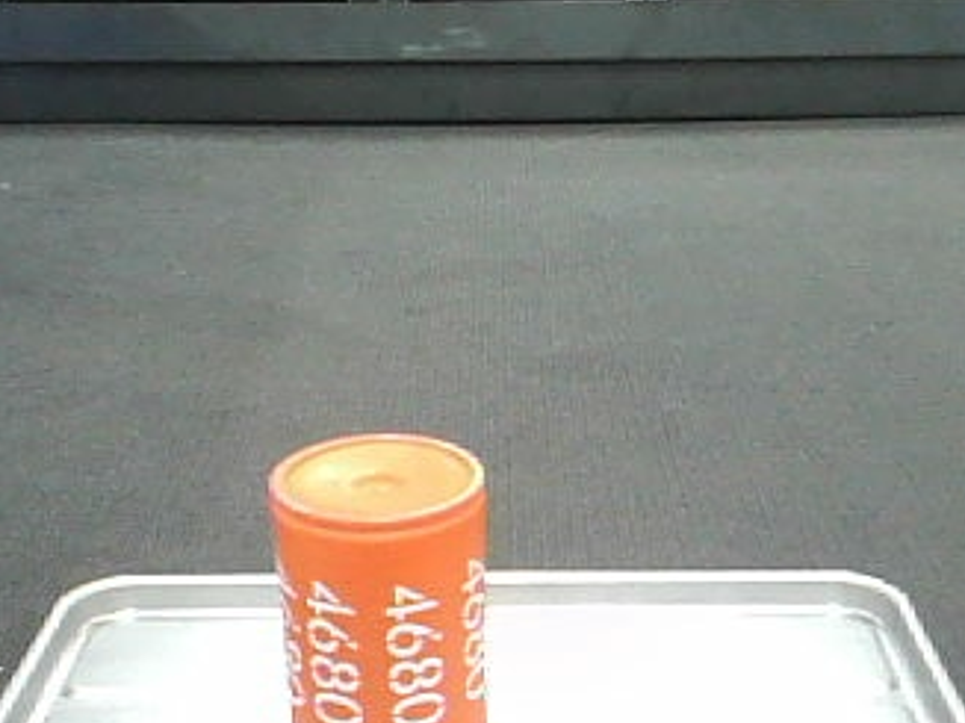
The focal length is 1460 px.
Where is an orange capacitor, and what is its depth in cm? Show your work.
Pixel: (379, 517)
Endpoints: (288, 630), (485, 610)
Apparent size = sqrt((485 - 288)**2 + (630 - 610)**2) = 198 px
True size ~ 4.2 cm
Distance from the camera = focal length * true size / apparent size = 1460 * 4.2 / 198 = 31.0 cm
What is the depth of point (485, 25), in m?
0.969
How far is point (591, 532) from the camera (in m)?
0.460
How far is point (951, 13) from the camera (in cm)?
95.4
